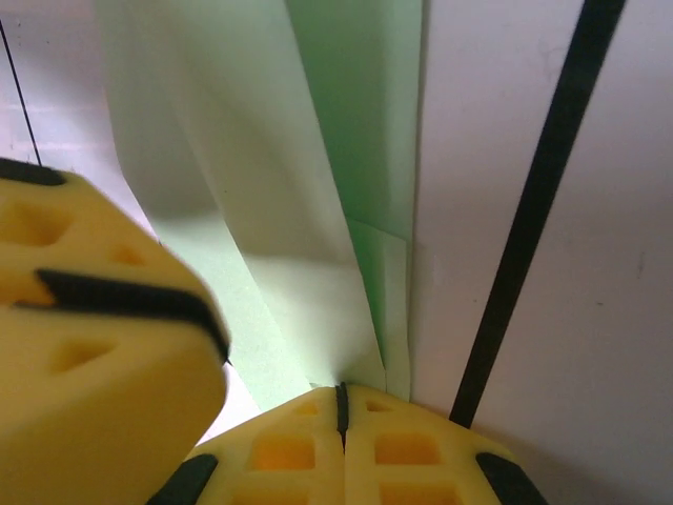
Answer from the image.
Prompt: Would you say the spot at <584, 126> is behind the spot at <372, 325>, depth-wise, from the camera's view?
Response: no

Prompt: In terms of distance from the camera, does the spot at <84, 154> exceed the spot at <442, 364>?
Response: yes

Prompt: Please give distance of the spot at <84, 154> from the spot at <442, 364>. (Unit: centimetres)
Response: about 14.1 cm

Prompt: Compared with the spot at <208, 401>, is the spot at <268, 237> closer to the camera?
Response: no

